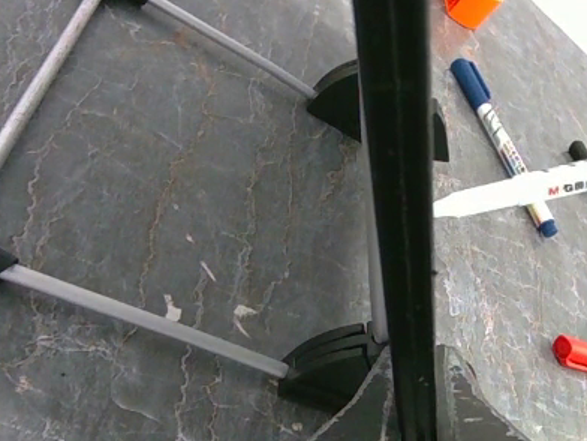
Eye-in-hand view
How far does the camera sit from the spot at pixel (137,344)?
approximately 19.4 cm
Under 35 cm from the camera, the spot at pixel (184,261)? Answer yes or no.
yes
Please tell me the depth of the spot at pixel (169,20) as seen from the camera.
approximately 29.6 cm
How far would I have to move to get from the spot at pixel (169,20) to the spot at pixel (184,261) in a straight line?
approximately 12.4 cm
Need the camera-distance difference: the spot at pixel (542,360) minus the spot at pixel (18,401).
approximately 12.7 cm
